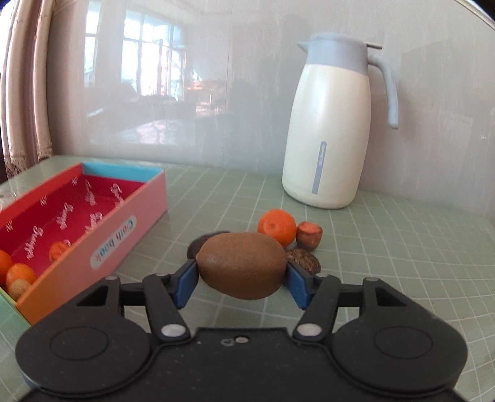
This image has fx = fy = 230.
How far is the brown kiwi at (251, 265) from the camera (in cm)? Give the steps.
Real size ≈ 4.7 cm
Edges: (196, 263), (286, 267)
Apparent size = √((286 − 196)² + (267 − 263)²) = 90 px
Distance = focal length × real size / apparent size = 230 × 4.7 / 90 = 12.0 cm
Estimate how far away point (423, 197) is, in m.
0.393
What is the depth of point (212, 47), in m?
0.364
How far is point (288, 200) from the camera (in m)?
0.345
